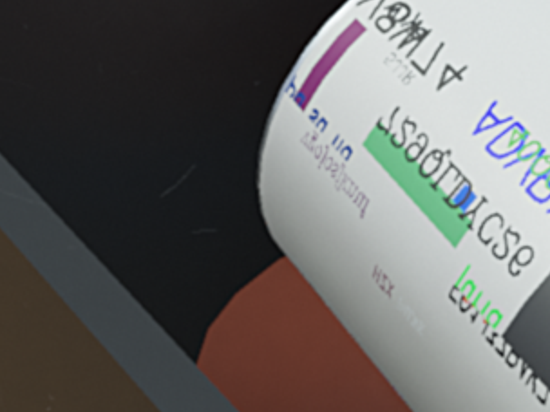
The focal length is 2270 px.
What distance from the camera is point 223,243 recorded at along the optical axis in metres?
0.546

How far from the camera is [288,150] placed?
0.328 meters

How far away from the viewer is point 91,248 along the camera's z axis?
52.7 centimetres

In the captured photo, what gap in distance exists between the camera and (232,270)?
55.1 cm

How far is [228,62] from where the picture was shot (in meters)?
0.522

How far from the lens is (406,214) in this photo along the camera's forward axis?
30.8 cm

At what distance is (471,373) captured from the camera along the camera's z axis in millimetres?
298
